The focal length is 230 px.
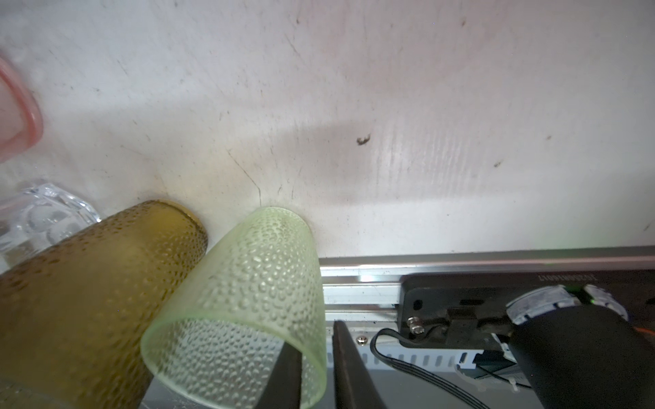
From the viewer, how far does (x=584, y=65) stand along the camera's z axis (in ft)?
0.316

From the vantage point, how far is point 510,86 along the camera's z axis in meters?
0.102

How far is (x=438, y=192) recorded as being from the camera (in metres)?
0.130

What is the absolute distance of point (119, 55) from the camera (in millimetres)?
110

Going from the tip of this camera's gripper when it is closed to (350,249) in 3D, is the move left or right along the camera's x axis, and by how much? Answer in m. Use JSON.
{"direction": "right", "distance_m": 0.025}

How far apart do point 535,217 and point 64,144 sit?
0.279 m

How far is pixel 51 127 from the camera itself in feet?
0.430

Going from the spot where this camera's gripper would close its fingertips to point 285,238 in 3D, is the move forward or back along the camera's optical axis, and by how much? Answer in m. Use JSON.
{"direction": "forward", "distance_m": 0.026}

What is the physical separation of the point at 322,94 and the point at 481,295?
0.502ft

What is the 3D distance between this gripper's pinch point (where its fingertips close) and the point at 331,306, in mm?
98

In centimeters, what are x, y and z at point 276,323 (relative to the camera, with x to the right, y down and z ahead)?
(-1.3, 4.0, 8.1)

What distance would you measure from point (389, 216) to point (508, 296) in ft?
0.266

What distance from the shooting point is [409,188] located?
0.131 m

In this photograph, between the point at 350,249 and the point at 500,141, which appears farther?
the point at 350,249

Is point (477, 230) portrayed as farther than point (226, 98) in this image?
Yes

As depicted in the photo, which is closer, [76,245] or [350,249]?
[76,245]

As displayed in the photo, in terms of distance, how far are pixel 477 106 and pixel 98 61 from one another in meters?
0.183

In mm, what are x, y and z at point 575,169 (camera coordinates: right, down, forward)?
(134, -16, 118)

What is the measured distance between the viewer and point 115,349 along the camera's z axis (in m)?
0.085

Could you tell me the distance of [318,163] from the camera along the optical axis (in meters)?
0.128

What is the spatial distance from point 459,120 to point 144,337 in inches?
6.31

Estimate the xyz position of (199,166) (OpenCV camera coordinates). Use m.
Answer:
(-0.068, -0.020, 0.135)

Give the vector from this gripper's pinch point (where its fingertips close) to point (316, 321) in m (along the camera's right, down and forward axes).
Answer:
(0.002, -0.005, 0.001)

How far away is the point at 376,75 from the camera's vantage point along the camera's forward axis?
0.344 feet

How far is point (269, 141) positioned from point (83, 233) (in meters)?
0.099
